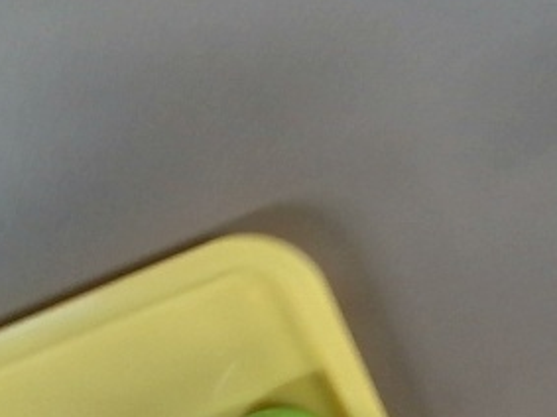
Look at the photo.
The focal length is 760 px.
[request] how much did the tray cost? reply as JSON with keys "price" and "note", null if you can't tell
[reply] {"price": null, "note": "can't tell the price from a photo"}
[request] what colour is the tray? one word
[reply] Yellow
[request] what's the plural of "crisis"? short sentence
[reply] The plural of "crisis" is "crises".
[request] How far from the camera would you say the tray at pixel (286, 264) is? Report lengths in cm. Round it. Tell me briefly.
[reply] Depth: 32 centimetres.
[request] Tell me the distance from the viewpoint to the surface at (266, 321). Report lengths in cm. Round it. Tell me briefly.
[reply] I'd say 36 centimetres.
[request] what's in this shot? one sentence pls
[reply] A blurry close-up of the rounded corner of a yellow tray on a plain grey surface, with a bit of something green just visible inside it at the bottom edge.
